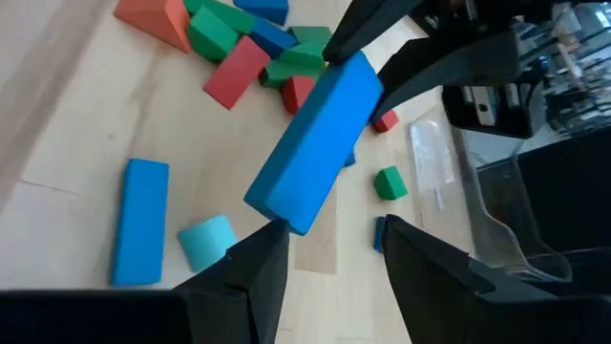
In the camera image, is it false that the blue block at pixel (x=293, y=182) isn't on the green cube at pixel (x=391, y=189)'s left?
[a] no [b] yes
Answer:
b
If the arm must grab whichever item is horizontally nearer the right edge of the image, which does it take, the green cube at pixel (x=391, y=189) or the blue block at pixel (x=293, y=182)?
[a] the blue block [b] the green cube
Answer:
b
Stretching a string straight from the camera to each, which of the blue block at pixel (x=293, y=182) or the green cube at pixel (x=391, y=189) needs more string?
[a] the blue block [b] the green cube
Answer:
b
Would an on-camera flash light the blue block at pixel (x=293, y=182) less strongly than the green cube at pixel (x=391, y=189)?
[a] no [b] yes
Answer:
a
